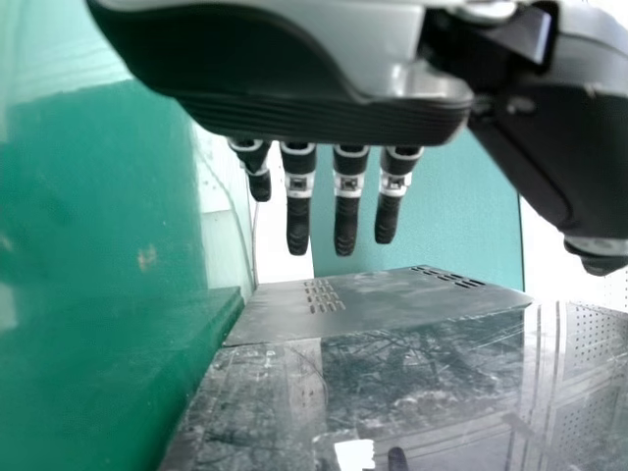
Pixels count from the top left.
Q: camera to the spot at pixel [14, 151] longer than camera to the spot at pixel [287, 454]?
a. Yes
b. No
A: b
Q: Distance of the spot at pixel [583, 405] from the lens?
a. 229 millimetres
b. 128 millimetres
c. 409 millimetres
d. 72 millimetres
A: b
Q: Does the spot at pixel [20, 73] sit beyond the 70 millimetres mark from the camera?
a. Yes
b. No
A: a
